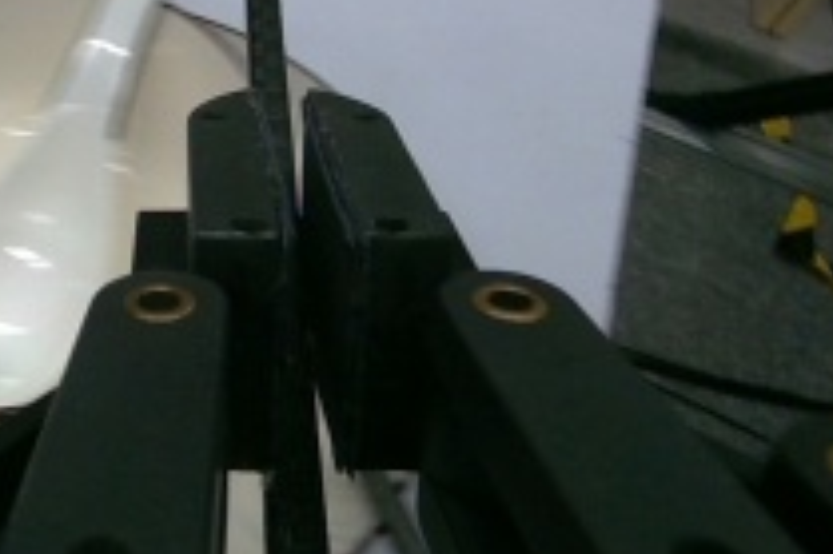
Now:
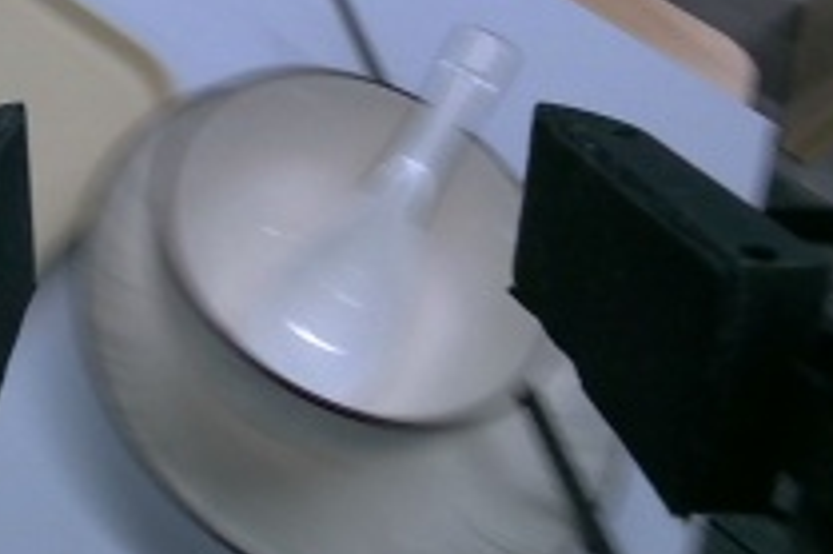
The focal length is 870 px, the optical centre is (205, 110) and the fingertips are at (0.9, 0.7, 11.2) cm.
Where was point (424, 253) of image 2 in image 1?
[120, 168]
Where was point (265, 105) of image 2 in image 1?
out of view
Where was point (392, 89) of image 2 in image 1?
out of view
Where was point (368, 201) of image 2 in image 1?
[44, 120]
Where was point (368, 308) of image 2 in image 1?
[57, 262]
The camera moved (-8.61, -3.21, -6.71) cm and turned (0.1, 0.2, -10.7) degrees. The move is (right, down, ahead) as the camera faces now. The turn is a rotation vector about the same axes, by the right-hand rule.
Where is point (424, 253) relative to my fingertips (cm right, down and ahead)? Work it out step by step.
Match in image 1: (120, 168)
Lens distortion: small
Without the rotation = (120, 168) rotated by (-0.1, -0.2, 10.7) degrees = (108, 152)
Shift in x = 108 - 424 = -316 px
Pixels from centre = 108 - 205 = -97 px
Depth = (focal length · move right - pixels from centre · move ahead) / shift = (870 · (-8.61) - (-97) · (-6.71)) / (-316) = (-7490.7 - 650.87) / (-316) = -8141.57 / (-316) = 25.8 cm
Right of the camera = (x - centre x) · depth / focal length = (424 - 205) · 25.8 / 870 = 6.5 cm
Down from the camera = (y - centre y) · depth / focal length = (253 - 110) · 25.8 / 870 = 4.2 cm
Offset = (right, down, depth) - fingertips = (6.5, 4.2, 25.8) - (0.9, 0.7, 11.2) = (5.6, 3.5, 14.6) cm
Between the fingers? no
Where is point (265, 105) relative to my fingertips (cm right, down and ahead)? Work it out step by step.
Match in image 1: out of view, so can't triangulate
Depth ≈ 26.4 cm
Right of the camera = (x - centre x) · depth / focal length = (265 - 205) · 26.4 / 870 = 1.8 cm
Down from the camera = (y - centre y) · depth / focal length = (105 - 110) · 26.4 / 870 = -0.2 cm
Offset = (right, down, depth) - fingertips = (1.8, -0.2, 26.4) - (0.9, 0.7, 11.2) = (0.9, -0.9, 15.2) cm
Between the fingers? no
